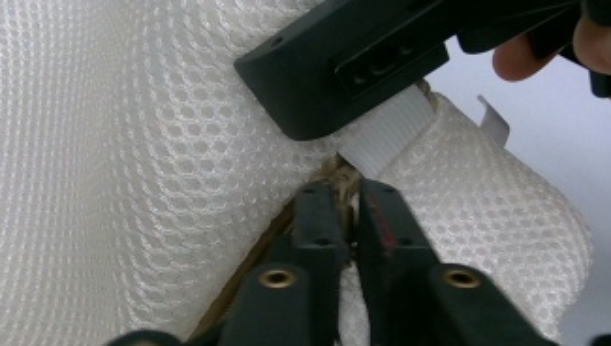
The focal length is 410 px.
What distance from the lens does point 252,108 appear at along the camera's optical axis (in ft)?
0.363

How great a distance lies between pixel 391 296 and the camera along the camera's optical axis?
7.2 cm

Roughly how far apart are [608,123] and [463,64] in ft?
0.388

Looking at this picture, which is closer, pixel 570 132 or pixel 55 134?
pixel 55 134

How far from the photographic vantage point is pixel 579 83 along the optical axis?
1.067 ft

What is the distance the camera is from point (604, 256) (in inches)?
8.76

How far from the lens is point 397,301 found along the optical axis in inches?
2.83

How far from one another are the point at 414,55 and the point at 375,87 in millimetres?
10

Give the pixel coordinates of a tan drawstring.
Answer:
[264, 239]

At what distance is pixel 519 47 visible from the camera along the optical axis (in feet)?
0.387

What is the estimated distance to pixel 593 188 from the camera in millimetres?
254

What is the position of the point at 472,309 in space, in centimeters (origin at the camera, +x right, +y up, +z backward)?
(2.4, -2.0, -5.8)

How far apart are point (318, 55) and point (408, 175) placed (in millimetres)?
54

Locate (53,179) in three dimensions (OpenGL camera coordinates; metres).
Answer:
(-0.096, -0.003, -0.154)

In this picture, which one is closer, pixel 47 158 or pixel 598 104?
pixel 47 158

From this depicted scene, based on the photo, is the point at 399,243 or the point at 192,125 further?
the point at 192,125

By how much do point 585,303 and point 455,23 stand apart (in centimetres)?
18.8

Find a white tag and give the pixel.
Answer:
(390, 136)

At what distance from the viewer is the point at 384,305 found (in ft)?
0.242
